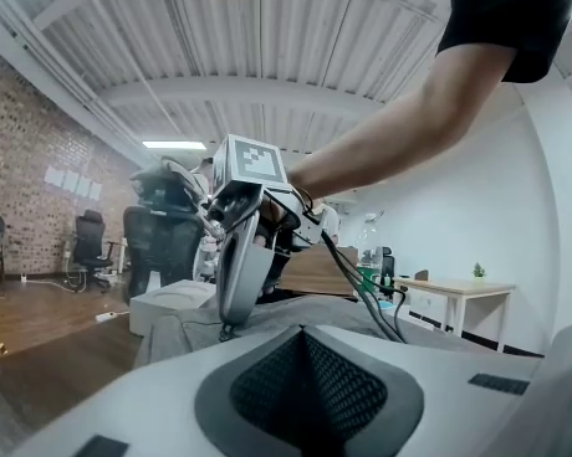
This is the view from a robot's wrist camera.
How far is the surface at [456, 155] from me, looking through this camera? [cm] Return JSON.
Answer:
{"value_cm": 210.5}
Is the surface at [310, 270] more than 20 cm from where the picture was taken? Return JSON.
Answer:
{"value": true}
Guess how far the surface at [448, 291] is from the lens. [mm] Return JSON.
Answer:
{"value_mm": 1094}
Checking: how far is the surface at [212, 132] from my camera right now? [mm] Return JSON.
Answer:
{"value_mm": 3347}
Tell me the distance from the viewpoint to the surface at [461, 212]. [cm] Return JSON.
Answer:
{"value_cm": 204.7}
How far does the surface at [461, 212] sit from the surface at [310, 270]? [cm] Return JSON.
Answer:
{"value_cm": 298.1}
